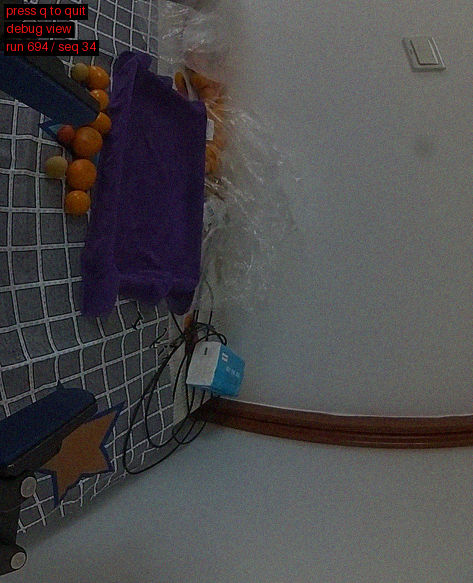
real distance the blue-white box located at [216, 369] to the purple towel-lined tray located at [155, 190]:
33.7 cm
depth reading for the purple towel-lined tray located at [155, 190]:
46.3 cm
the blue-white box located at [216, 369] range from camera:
57.0 cm
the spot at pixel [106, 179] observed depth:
35.2 cm
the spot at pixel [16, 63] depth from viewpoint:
4.8 cm
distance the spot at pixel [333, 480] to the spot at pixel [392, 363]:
26.7 cm
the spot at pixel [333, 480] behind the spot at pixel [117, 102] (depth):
13.7 cm
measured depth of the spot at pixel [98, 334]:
37.4 cm
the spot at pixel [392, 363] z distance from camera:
59.4 cm
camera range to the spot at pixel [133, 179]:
41.9 cm
